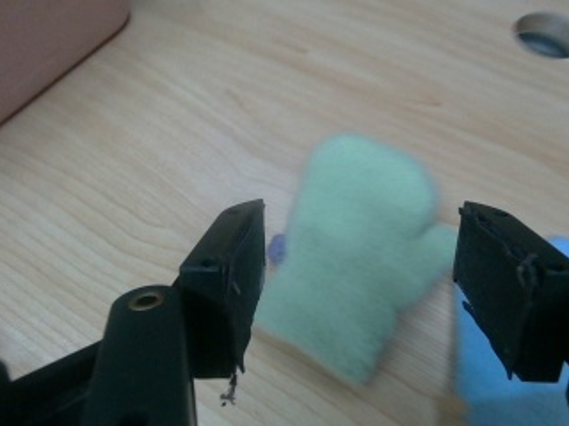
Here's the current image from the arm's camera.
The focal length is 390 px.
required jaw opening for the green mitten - 7.2 cm
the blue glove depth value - 15.8 cm
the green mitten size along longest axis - 10.3 cm
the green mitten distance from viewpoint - 17.5 cm
